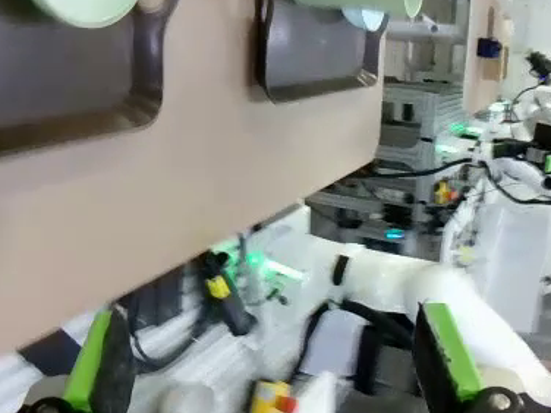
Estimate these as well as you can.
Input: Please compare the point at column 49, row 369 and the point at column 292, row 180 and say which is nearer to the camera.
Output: the point at column 49, row 369
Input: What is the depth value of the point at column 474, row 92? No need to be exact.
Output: around 8 feet
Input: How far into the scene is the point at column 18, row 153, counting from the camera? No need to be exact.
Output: around 1 foot
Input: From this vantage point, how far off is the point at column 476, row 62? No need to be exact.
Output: around 7 feet
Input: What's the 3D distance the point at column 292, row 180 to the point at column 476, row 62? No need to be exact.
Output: around 6 feet
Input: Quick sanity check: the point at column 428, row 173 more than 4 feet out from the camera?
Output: yes
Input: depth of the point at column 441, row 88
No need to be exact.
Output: around 8 feet
